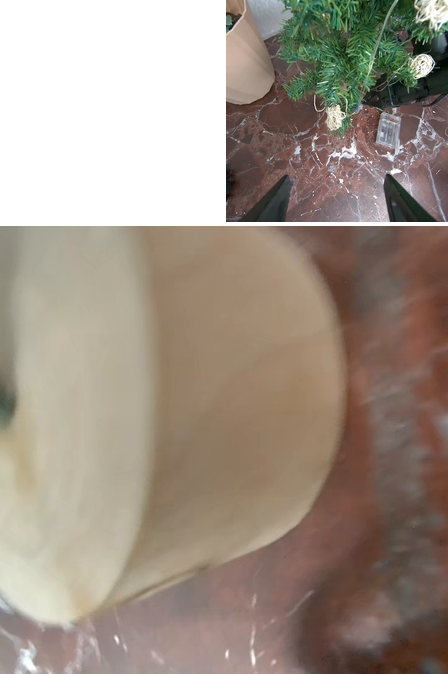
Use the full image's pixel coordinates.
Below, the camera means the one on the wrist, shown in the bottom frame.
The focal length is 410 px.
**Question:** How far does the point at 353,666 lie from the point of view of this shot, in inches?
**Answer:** approximately 3.5 inches

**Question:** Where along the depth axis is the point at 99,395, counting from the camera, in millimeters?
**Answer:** approximately 63 millimeters

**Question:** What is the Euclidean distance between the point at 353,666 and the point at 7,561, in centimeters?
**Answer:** approximately 7.5 centimeters

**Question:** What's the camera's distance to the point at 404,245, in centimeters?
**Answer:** approximately 7.7 centimeters

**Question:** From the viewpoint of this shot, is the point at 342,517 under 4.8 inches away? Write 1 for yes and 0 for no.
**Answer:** 1

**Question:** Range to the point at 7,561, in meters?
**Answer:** approximately 0.087 meters

